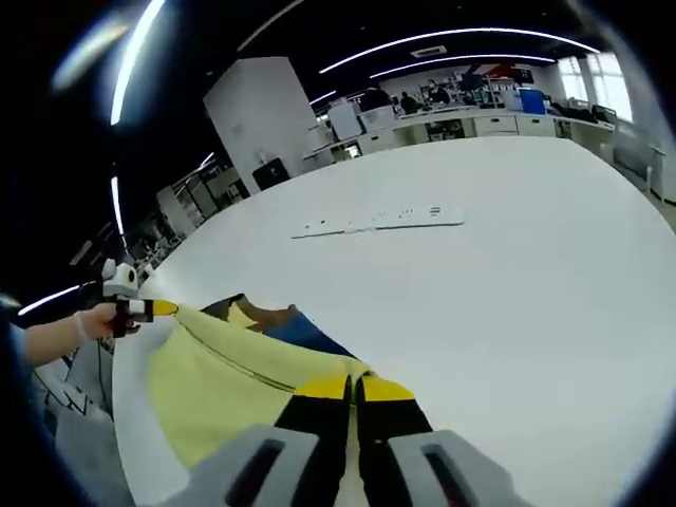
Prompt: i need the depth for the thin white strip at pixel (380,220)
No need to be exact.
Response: It's about 33 cm away.

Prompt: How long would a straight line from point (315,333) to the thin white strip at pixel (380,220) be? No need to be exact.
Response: That's roughly 21 cm.

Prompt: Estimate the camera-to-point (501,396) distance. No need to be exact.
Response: Point (501,396) sits about 10 cm away.

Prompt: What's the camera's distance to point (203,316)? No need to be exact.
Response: It's about 24 cm away.

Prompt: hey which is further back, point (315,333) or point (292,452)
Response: Point (315,333).

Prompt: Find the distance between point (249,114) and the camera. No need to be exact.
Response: It's 203 cm away.

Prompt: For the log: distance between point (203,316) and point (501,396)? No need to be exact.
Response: About 31 cm apart.

